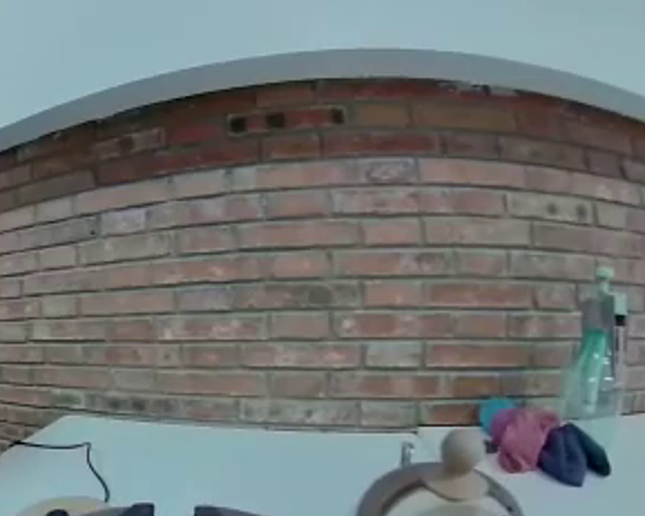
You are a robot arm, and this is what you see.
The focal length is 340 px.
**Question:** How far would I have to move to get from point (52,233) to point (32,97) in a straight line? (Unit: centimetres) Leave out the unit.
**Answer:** 31.5

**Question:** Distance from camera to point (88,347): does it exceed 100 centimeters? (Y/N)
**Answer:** N

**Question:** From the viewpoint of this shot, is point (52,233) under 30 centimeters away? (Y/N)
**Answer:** N

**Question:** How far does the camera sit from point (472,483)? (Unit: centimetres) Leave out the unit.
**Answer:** 17.3

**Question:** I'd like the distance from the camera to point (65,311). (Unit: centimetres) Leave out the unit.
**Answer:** 61.7

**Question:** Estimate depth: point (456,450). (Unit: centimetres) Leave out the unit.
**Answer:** 17.5

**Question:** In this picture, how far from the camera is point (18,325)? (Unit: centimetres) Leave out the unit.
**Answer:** 59.8

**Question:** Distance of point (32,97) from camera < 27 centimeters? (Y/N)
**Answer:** N

